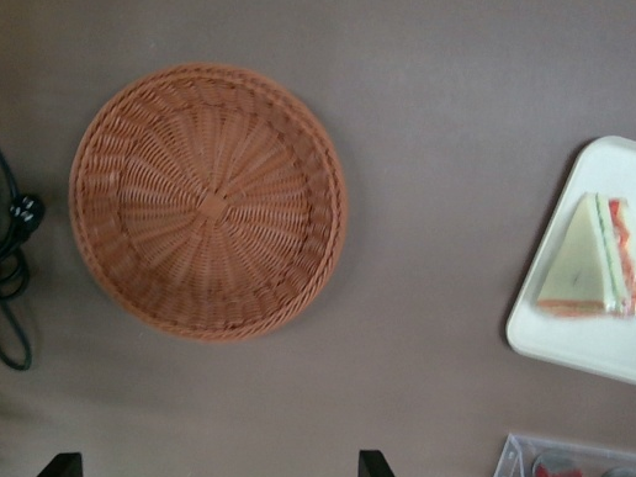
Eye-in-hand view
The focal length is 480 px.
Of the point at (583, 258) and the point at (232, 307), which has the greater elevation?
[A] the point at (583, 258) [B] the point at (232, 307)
A
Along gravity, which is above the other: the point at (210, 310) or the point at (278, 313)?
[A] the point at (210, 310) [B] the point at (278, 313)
B
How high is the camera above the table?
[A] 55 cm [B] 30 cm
A
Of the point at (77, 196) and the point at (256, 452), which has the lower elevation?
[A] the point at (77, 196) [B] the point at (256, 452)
B
